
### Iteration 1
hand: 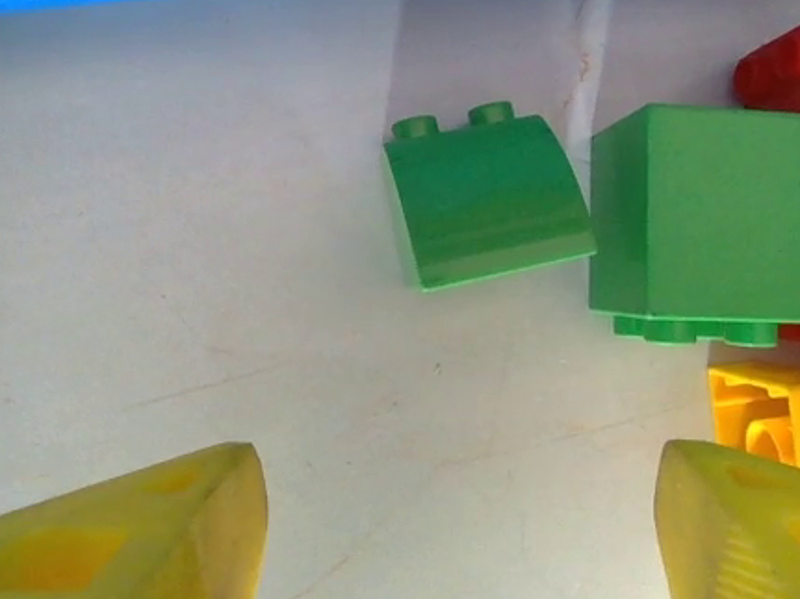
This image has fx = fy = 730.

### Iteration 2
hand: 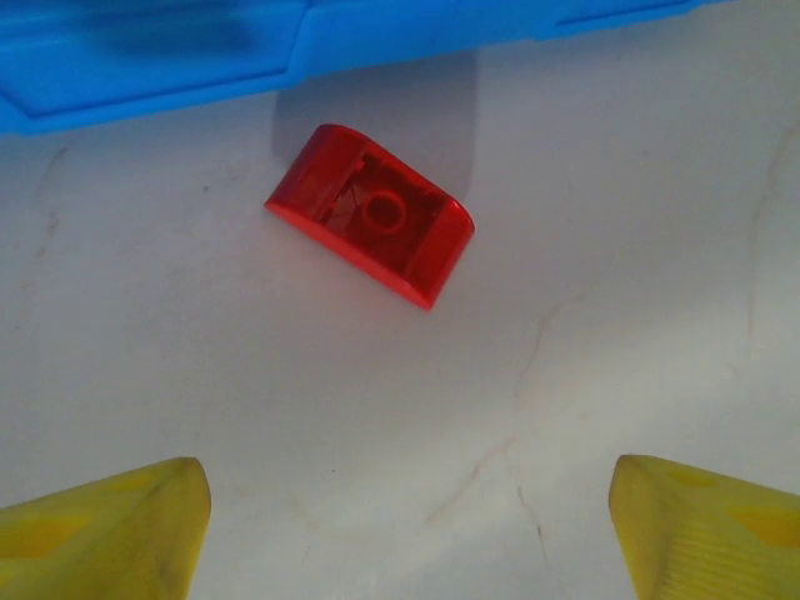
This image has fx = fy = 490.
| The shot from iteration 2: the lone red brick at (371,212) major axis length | 59 millimeters. |
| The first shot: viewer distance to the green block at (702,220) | 129 millimeters. |
